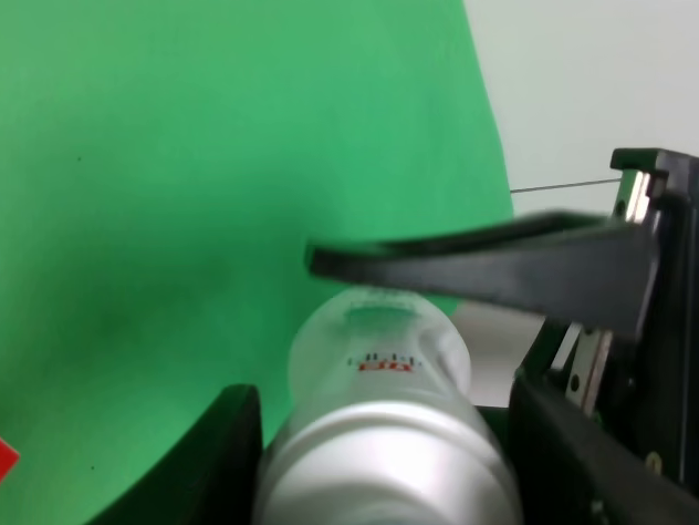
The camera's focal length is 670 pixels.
Range to the bottle at (384, 439) in millimetres? Answer in JSON. Answer: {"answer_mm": 95}
